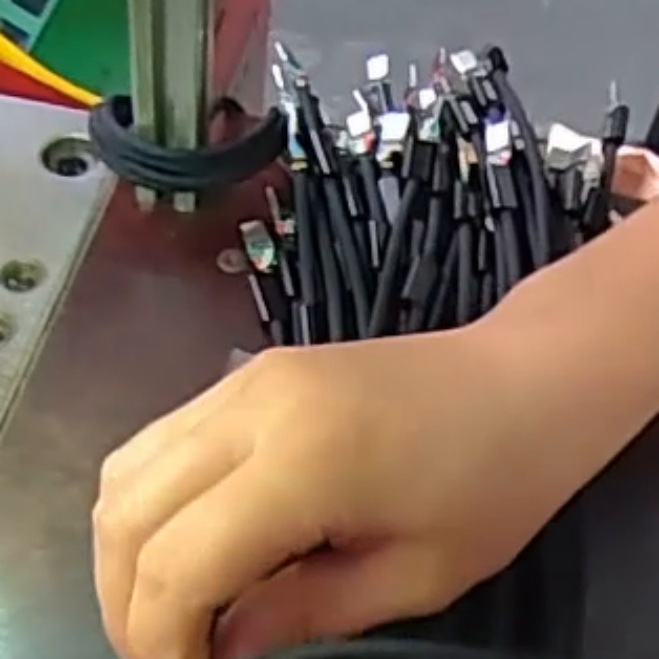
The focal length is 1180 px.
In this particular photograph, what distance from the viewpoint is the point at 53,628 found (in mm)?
296

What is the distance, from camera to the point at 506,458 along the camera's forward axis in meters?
0.256

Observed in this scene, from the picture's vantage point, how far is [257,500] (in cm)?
23.9

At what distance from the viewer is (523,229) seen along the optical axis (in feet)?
1.213

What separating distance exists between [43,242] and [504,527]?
19.1 centimetres

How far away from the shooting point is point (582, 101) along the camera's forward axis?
189.5 centimetres

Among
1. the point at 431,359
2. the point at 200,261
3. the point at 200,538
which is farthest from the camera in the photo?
the point at 200,261

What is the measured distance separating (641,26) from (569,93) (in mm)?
178

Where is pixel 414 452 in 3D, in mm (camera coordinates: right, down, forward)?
(18, 26, 246)

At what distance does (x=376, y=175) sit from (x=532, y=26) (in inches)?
65.00

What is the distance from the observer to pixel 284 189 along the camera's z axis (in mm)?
397

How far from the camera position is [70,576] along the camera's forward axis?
1.002ft

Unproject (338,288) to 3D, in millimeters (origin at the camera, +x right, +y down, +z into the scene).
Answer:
(3, -12, 362)

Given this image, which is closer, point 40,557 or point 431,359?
point 431,359

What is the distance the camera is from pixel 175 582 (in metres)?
0.234

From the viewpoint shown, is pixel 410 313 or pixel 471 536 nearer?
pixel 471 536

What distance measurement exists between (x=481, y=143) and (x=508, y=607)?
0.529ft

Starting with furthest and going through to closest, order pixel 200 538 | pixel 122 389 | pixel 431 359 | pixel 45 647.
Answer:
pixel 122 389 > pixel 45 647 > pixel 431 359 > pixel 200 538

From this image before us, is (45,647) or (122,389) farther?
(122,389)

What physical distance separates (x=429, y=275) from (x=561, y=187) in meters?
0.065

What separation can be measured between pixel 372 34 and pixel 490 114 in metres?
1.552

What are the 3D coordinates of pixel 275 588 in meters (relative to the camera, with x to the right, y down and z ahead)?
(-0.012, 0.057, 0.257)

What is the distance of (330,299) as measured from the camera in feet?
1.179
